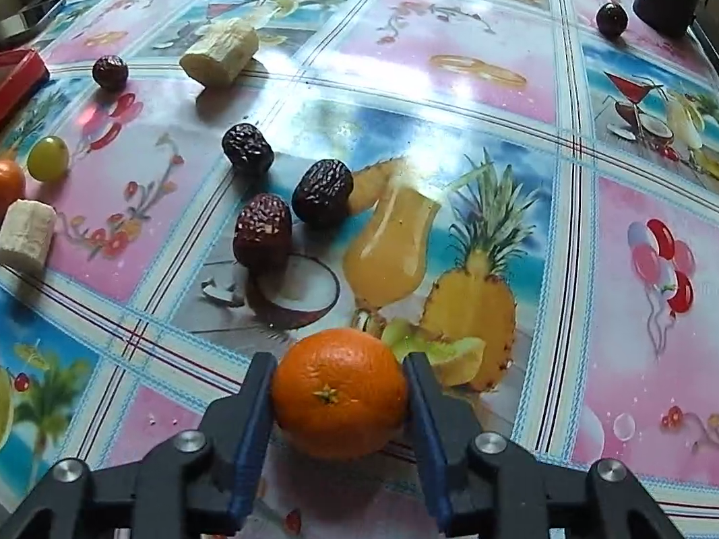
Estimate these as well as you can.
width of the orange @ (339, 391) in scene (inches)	1.3
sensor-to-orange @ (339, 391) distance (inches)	3.7
